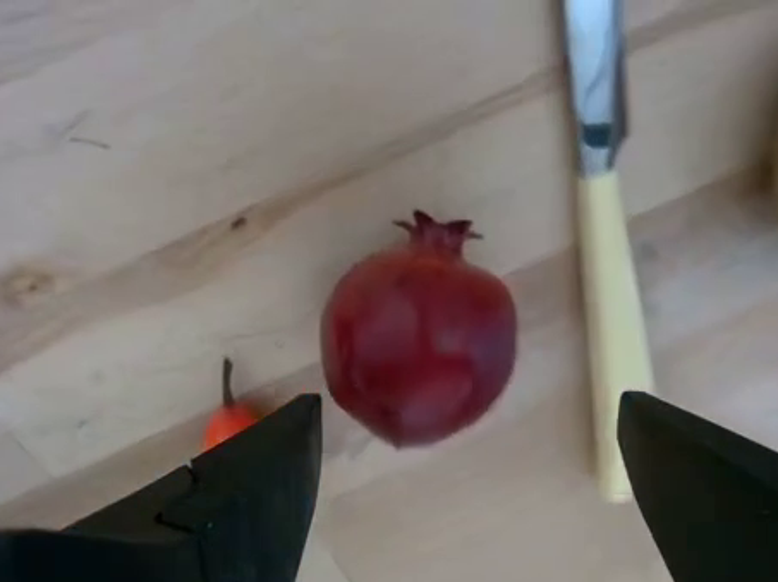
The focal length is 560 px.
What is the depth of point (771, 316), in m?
0.179
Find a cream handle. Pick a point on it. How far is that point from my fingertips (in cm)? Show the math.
Where the fingertips would meet: at (468, 411), depth ≈ 11.0 cm
Cream handle: at (620, 366), depth ≈ 16.3 cm
Forward = object depth - fingertip depth = 16.3 - 11.0 = 5.3 cm
Right of the fingertips ≈ 5.0 cm
Down from the fingertips ≈ -0.4 cm
Total distance = sqrt(forward^2 + right^2 + down^2) = sqrt(5.3^2 + 5.0^2 + (-0.4)^2) = 7.3 cm
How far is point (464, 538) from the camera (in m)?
0.195
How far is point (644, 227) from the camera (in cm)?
15.9
